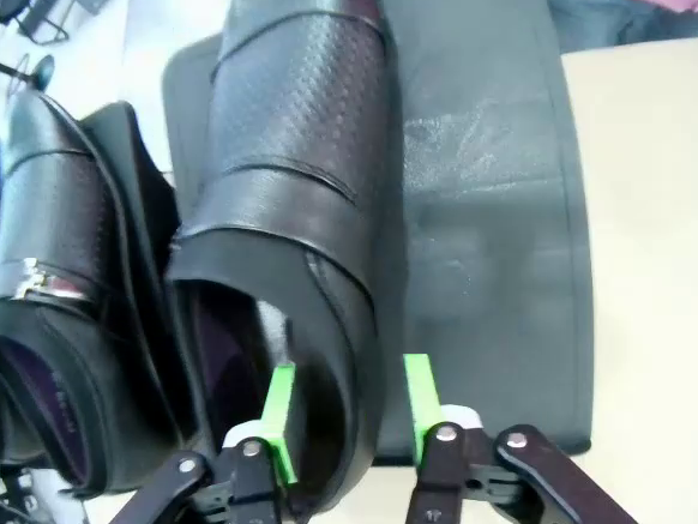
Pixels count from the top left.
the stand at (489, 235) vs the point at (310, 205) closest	the point at (310, 205)
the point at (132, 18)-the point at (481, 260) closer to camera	the point at (481, 260)
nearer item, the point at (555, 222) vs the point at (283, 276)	the point at (283, 276)
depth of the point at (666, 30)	0.24 metres
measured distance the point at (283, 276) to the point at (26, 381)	0.18 metres
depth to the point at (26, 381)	0.18 metres
